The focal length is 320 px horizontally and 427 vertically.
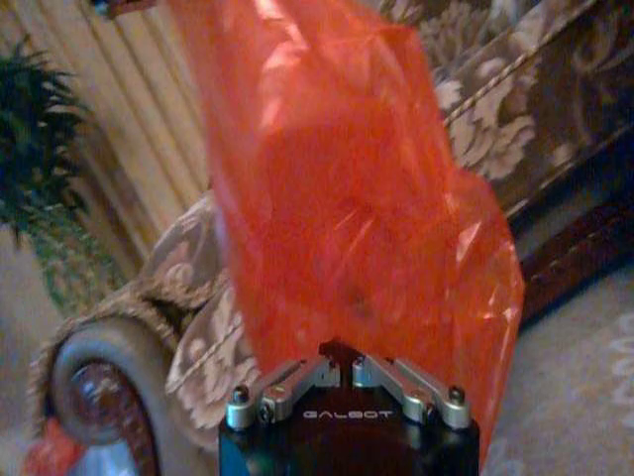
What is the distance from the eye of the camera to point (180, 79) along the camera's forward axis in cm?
205.6

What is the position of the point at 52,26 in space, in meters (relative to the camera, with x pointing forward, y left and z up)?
(2.022, 1.710, 1.041)

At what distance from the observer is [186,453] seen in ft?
2.593

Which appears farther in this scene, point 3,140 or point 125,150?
point 125,150

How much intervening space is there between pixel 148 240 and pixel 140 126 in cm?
60.9

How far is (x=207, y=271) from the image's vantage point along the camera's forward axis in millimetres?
782

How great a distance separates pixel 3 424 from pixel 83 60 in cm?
167.0

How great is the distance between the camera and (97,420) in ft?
2.551

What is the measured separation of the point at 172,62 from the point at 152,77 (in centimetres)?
16.4

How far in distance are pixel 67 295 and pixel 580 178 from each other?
6.999ft

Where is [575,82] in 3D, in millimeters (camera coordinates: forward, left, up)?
(530, -421, 202)

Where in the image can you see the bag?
(347, 197)

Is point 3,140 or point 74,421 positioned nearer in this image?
point 74,421

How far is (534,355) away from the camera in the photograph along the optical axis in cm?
69.5

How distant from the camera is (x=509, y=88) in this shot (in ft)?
1.799

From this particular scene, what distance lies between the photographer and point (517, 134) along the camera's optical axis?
21.50 inches

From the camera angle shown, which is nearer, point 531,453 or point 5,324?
point 531,453

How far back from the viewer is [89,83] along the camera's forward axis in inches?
82.29
